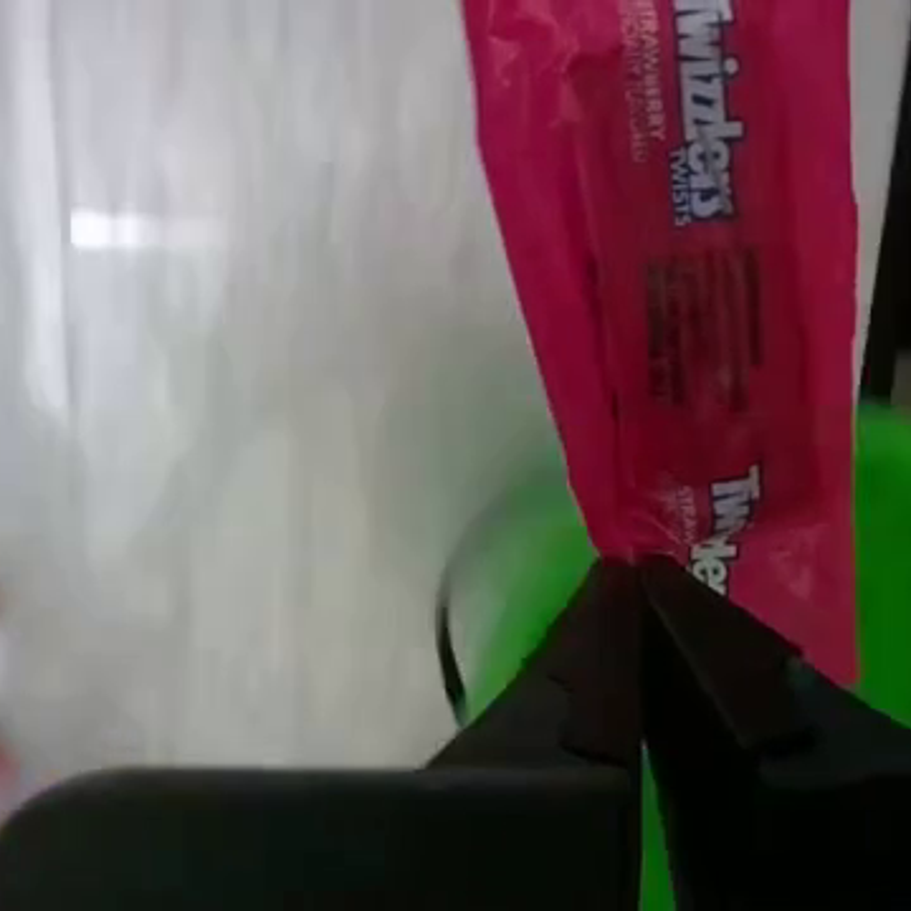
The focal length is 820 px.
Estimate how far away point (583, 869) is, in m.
0.04
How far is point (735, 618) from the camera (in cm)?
8.5
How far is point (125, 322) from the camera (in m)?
0.26
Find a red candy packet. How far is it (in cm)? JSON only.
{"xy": [661, 102], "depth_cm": 9.9}
